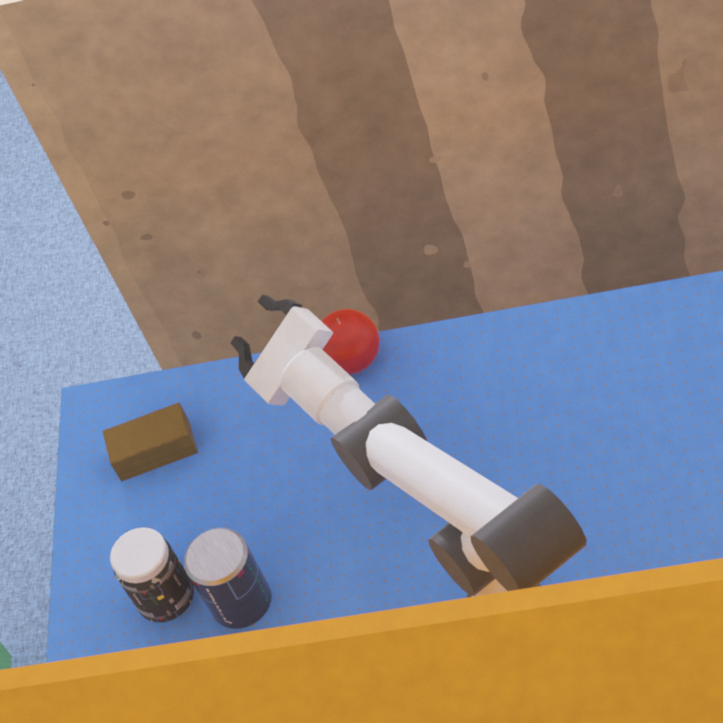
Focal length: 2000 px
Q1. What's the distance between the can located at column 228, row 578 and the point at column 559, row 549 in metres? A rough figure will do. Just the number.
A1. 0.5

Q2. Tell me if the point at column 82, row 712 is nearer to the camera than 3 m.
A2. Yes.

Q3. How much distance separates the camera from the block located at column 150, row 442 in metres? A rough figure will do. Just the number.
A3. 2.4

Q4. Distance of the can located at column 228, row 578 from the lens in metres? A rough figure will do. Just the number.
A4. 2.2

